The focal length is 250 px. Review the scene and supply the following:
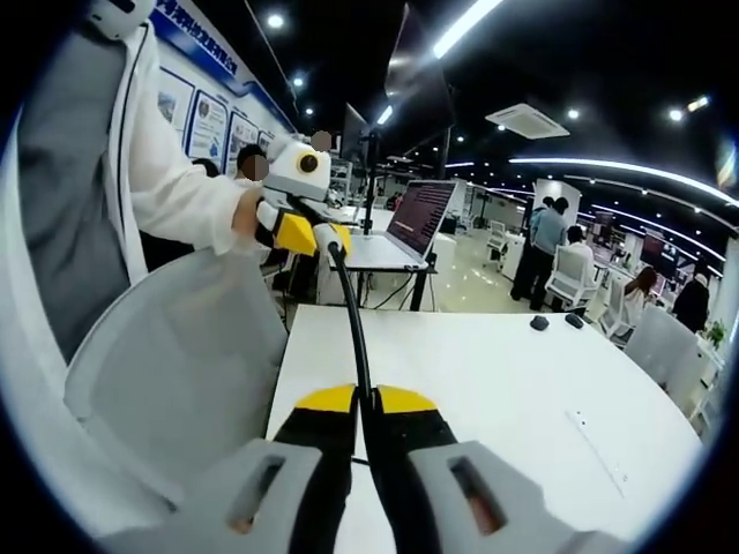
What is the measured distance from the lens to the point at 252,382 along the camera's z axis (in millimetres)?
345

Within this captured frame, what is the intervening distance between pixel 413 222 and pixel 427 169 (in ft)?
15.166

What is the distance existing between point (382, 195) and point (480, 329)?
4816mm

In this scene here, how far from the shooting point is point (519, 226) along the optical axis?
16.520ft

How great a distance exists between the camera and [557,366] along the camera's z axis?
48.9cm

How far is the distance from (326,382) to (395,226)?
2.039 feet

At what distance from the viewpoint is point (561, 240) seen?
2239 mm

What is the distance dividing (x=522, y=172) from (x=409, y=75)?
19.611ft

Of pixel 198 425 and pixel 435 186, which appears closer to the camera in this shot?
pixel 198 425

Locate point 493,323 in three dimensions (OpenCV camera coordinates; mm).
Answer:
(399, 147, 705)

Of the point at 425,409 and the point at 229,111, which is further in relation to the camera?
the point at 229,111

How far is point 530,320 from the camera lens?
2.475 feet

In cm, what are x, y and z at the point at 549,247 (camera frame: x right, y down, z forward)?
(219.4, -37.5, 238.0)

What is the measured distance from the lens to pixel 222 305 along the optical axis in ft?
1.122

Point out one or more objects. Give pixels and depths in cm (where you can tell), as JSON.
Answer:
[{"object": "gland", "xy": [335, 234], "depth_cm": 19.7}, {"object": "cable", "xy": [352, 323]}]

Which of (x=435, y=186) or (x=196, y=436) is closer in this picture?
(x=196, y=436)

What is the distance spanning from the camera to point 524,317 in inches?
30.13

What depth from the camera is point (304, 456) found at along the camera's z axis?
52 mm
